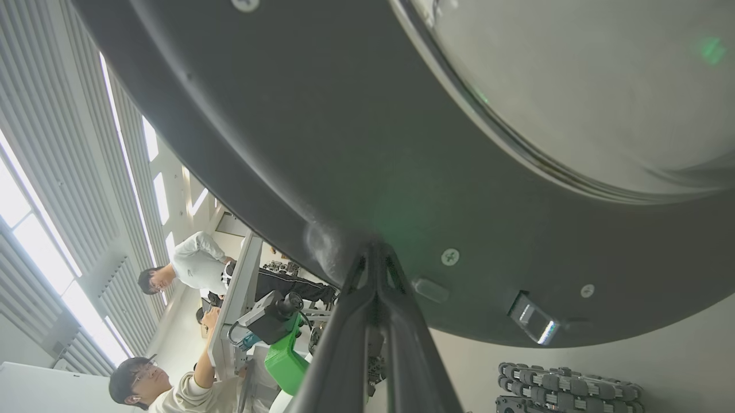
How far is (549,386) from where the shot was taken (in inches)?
19.29

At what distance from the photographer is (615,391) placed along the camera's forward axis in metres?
0.452

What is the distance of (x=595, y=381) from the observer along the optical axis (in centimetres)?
48.9
